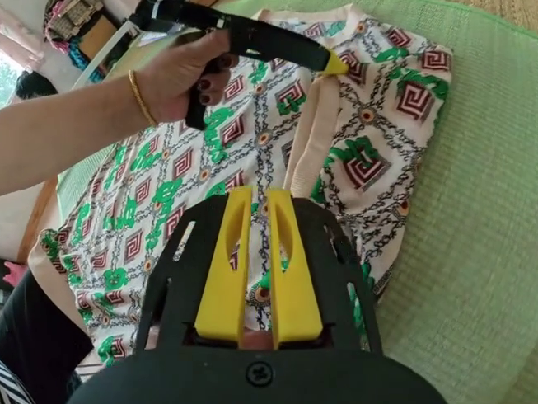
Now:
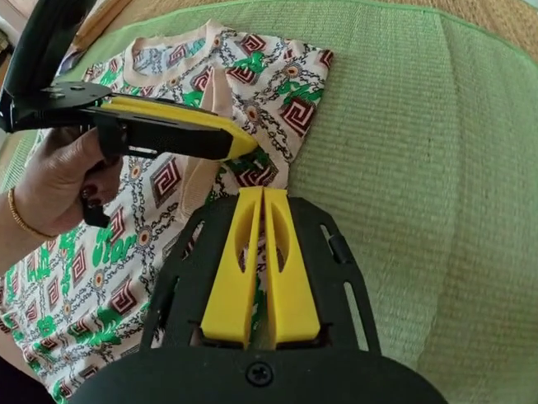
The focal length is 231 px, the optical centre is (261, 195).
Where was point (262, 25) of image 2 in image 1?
[405, 21]
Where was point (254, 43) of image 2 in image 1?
[398, 37]
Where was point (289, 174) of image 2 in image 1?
[441, 173]
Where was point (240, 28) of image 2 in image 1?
[382, 19]
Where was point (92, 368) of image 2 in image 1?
hidden
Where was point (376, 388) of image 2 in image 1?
on the gripper
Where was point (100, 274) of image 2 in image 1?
hidden
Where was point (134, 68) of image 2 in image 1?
hidden
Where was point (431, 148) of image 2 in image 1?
out of view
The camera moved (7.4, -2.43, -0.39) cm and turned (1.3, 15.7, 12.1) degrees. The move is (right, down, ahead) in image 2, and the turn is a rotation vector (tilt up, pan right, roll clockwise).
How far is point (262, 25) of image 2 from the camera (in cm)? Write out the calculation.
Same point in image 1: (405, 21)
Lens distortion: too large to triangulate
Estimated depth ~ 27.2 cm
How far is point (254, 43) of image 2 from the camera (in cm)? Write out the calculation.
Same point in image 1: (398, 37)
Lens distortion: too large to triangulate
Estimated depth ~ 26.4 cm
